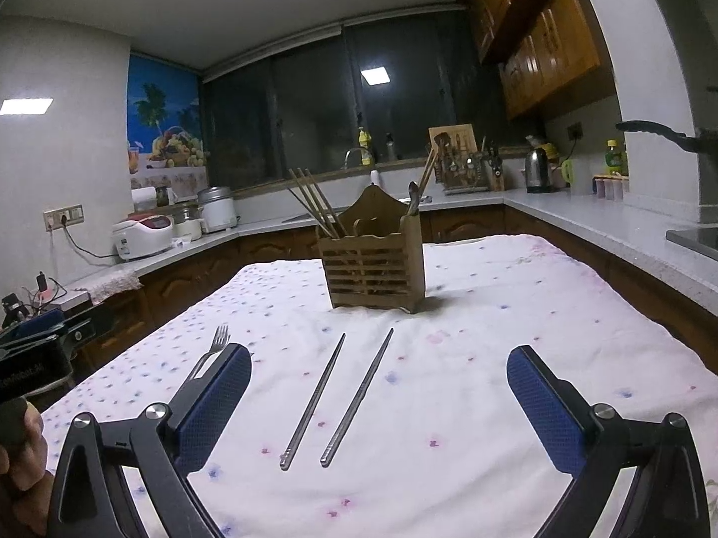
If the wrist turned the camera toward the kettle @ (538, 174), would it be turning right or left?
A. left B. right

B. right

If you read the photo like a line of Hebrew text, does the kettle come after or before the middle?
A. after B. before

B. before

